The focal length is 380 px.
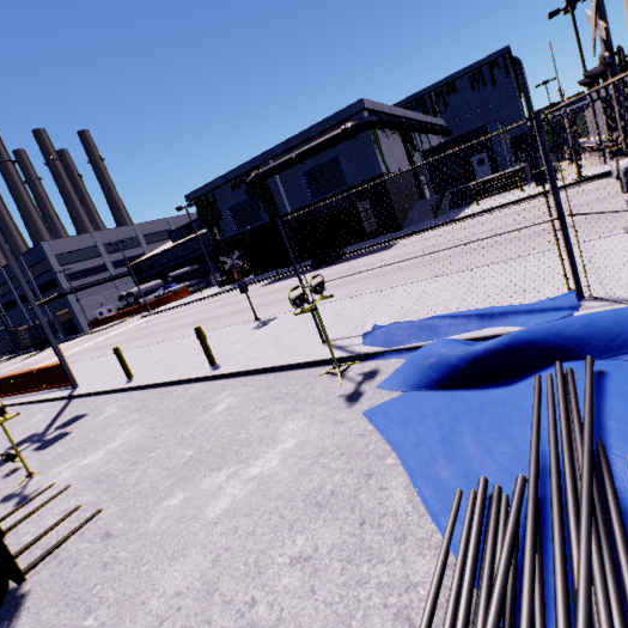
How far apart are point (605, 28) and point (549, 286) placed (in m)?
5.07

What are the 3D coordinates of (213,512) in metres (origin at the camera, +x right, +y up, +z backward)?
(-1.20, -2.37, -4.77)

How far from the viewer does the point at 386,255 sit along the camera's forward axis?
2201cm

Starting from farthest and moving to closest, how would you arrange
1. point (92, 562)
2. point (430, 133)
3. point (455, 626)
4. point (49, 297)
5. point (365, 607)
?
1. point (49, 297)
2. point (430, 133)
3. point (92, 562)
4. point (365, 607)
5. point (455, 626)

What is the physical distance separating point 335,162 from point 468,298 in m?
27.6

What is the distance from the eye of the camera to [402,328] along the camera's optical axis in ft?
24.2

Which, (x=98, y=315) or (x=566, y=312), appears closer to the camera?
(x=566, y=312)

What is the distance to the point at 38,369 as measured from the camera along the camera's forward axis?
682 inches

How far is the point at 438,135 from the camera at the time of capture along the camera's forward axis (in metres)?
51.0

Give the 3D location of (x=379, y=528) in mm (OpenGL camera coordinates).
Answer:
(611, -1953, -3591)

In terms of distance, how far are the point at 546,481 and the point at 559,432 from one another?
1.95 feet

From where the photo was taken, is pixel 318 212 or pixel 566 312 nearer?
pixel 566 312

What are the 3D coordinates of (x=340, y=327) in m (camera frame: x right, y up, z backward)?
(0.70, -0.32, -9.98)

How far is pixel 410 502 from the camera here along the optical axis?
3.73 metres

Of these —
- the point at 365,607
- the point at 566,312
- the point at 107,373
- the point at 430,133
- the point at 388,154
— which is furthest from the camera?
the point at 430,133

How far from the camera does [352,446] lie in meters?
4.97

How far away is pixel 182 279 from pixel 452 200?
142 feet

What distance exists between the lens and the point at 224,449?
624 cm

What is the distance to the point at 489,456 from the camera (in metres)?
3.83

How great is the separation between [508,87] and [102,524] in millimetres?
60497

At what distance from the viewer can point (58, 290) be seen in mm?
62163

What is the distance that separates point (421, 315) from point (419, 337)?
5.02 ft

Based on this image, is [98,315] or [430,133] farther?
[98,315]
